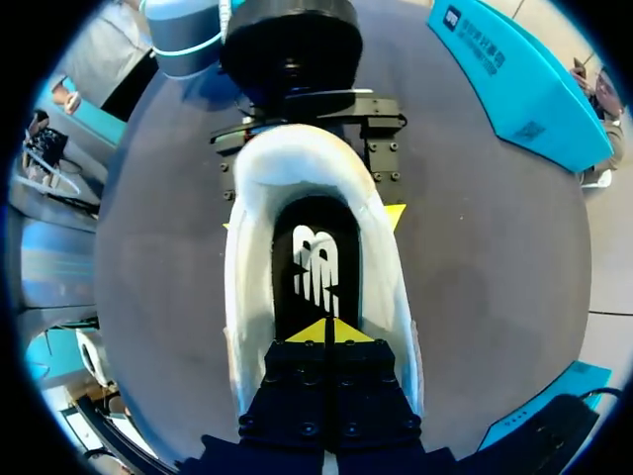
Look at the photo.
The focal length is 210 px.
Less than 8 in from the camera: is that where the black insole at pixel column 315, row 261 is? Yes
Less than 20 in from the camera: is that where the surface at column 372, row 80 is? Yes
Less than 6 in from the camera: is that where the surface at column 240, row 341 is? Yes
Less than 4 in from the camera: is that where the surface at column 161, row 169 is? No
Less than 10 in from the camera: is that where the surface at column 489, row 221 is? Yes
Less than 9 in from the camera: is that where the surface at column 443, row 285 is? Yes
